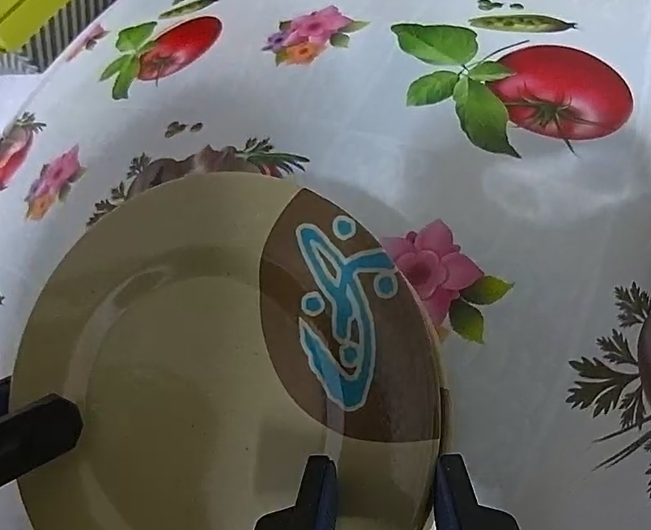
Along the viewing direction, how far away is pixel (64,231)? ~25.5 cm.
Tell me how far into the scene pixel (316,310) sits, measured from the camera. ~14.1 cm.
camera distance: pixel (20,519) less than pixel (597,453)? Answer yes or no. No.
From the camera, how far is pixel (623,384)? ~13.4 cm.
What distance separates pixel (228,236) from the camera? ~15.7 cm.
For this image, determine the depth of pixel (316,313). ~14.1 cm.
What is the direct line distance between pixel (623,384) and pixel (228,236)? ~13.5 cm.
